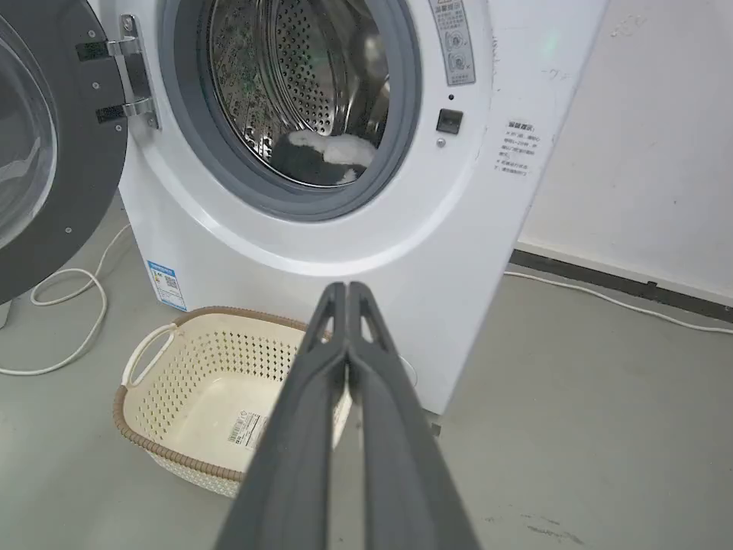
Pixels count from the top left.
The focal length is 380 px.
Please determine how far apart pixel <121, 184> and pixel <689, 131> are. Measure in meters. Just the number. 1.035
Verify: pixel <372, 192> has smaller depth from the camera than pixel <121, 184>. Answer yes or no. Yes.
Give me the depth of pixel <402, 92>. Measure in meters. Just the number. 0.370
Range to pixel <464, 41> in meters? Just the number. 0.330
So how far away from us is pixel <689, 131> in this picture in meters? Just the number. 0.728
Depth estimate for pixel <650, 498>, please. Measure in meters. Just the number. 0.580
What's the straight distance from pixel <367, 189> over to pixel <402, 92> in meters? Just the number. 0.116
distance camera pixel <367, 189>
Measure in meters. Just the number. 0.449
